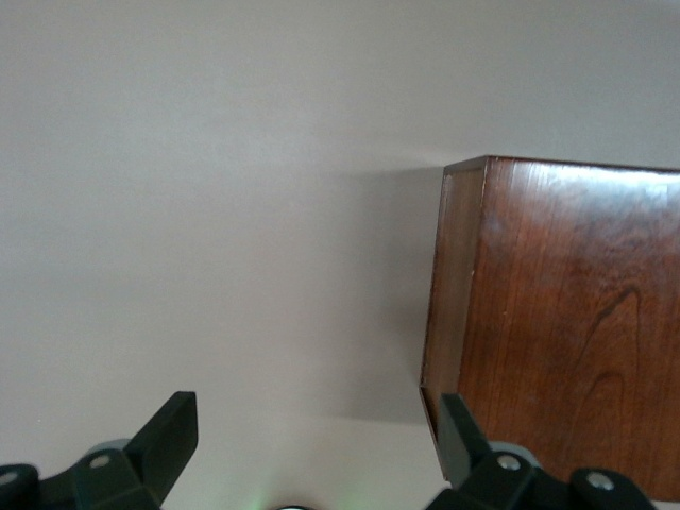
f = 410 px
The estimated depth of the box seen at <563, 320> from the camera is 40.8cm.
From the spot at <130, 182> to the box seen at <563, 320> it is 61.0cm.
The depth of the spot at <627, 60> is 55.8cm.
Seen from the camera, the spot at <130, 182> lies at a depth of 62.1cm.
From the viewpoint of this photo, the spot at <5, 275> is 65.5cm away.
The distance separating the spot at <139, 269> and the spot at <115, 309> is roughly 8.1cm.
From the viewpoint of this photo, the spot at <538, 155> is 58.5cm away.
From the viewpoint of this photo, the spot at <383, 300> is 63.1cm away.
